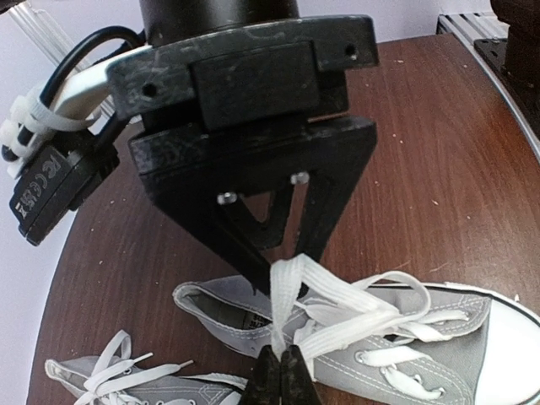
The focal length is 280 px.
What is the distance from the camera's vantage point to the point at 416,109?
0.905ft

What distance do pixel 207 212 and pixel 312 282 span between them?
2.05 inches

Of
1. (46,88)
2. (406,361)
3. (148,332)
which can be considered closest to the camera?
(46,88)

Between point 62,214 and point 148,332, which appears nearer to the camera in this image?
point 62,214

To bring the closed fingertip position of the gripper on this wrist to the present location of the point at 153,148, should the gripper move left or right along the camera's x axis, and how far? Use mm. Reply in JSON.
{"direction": "left", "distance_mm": 31}

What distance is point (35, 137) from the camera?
68mm

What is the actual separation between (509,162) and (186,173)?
0.276m

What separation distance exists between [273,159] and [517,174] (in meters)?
0.251

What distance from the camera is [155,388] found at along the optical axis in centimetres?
18.0

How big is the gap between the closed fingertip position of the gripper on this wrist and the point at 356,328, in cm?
3.5

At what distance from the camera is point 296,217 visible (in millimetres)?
264

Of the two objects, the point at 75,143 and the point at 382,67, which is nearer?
the point at 75,143

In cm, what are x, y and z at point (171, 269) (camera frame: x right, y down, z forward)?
(-11.6, 6.4, 29.2)

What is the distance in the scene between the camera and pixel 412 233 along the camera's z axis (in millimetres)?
213

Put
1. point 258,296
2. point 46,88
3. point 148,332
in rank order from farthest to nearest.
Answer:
point 148,332 → point 258,296 → point 46,88

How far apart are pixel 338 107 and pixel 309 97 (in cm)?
2.6

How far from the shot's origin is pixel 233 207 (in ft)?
0.455

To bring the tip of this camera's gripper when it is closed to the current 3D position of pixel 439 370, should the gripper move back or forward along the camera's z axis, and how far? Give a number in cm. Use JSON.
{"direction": "forward", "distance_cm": 2.3}

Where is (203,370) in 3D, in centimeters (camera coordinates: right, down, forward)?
(-6.5, 14.1, 21.8)

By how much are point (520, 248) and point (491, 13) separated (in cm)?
45.0

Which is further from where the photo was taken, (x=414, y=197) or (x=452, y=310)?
(x=414, y=197)

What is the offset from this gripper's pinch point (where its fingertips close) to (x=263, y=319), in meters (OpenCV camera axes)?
(-0.011, 0.022, 0.094)

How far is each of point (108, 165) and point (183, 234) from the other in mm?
223

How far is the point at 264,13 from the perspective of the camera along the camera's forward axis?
0.067 meters

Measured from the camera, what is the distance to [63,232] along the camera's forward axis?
17.61 inches

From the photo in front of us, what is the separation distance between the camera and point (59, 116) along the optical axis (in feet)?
0.226

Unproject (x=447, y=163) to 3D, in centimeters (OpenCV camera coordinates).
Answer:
(15.8, -4.5, 22.9)
